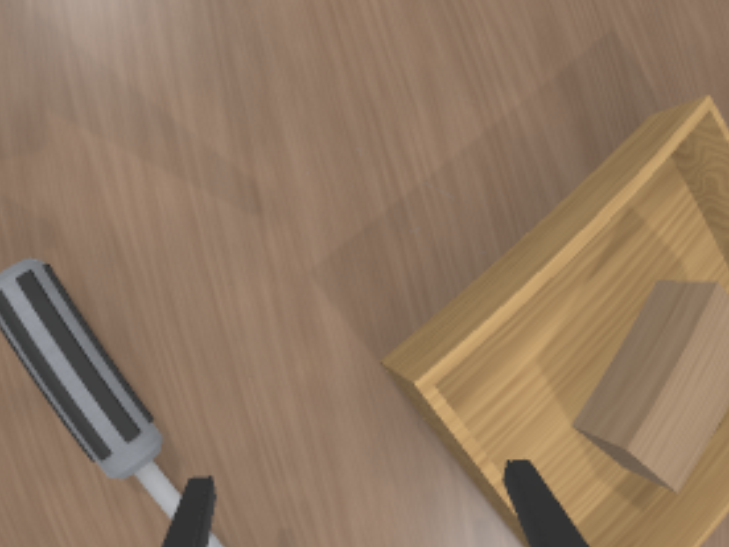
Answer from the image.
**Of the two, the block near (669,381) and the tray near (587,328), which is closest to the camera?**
block

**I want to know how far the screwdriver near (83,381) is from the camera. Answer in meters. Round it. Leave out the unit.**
0.16

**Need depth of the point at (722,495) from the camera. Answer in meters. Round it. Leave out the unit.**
0.22

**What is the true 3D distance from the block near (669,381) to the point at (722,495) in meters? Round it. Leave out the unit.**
0.08

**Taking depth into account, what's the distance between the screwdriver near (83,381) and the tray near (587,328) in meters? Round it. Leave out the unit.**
0.20

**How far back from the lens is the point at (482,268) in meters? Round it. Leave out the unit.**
0.22

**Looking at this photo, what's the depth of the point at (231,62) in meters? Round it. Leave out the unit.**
0.20

